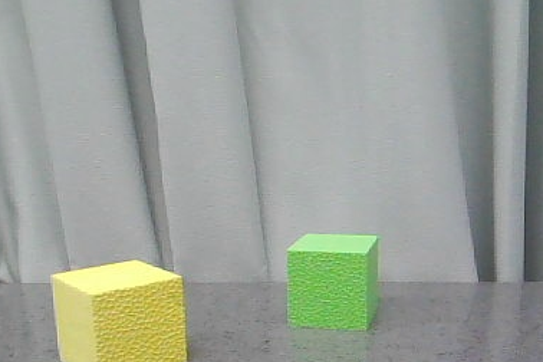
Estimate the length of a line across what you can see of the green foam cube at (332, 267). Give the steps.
Real size: about 7.4 cm
Opposite edges: (332, 234), (332, 328)
Size in the image = 328 - 234 = 94 px
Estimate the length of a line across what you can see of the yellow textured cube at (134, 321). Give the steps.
Real size: about 8.4 cm
Opposite edges: (57, 334), (184, 313)
Size in the image = sqrt((184 - 57)^2 + (334 - 313)^2) = 129 px
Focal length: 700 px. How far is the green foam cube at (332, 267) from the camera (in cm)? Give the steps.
Depth = focal length * real size / size in the image = 700 * 7.4 / 94 = 55.1 cm
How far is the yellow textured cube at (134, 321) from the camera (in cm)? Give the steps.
Depth = focal length * real size / size in the image = 700 * 8.4 / 129 = 45.6 cm
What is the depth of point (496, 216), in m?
0.657
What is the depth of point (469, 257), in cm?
66.0
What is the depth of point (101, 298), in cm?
41.6
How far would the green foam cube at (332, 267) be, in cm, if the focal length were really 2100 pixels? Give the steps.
Depth = focal length * real size / size in the image = 2100 * 7.4 / 94 = 165.3 cm
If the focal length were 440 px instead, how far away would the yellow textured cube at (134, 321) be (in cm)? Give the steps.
Depth = focal length * real size / size in the image = 440 * 8.4 / 129 = 28.7 cm
